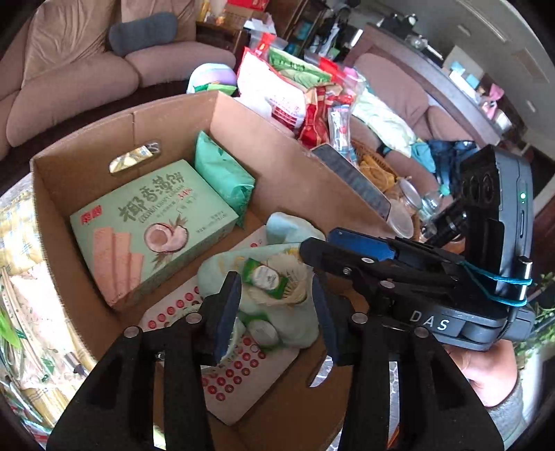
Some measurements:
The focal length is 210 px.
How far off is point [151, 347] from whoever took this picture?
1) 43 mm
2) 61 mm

2) 61 mm

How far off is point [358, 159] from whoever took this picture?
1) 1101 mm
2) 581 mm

2) 581 mm

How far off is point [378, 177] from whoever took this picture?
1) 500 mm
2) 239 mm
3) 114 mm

1) 500 mm

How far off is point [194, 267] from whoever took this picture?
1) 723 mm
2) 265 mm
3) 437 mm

2) 265 mm

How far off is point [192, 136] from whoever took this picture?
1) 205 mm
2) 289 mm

2) 289 mm

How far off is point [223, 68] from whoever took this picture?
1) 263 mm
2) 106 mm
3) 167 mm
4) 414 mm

4) 414 mm

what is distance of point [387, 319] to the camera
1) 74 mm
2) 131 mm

1) 74 mm

